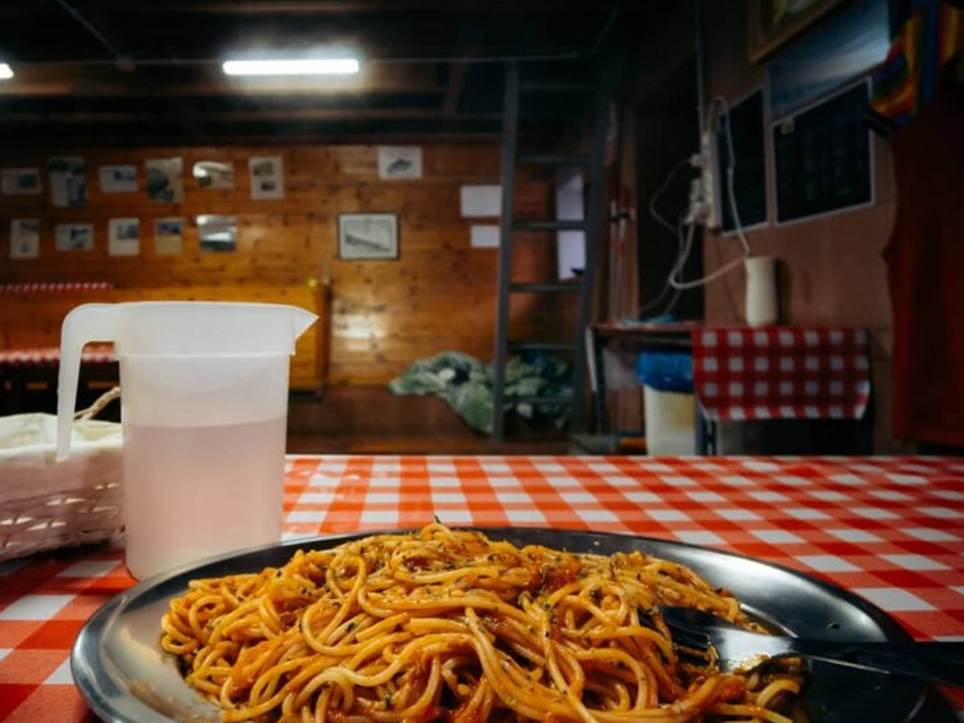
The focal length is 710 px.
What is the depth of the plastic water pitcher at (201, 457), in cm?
73.4
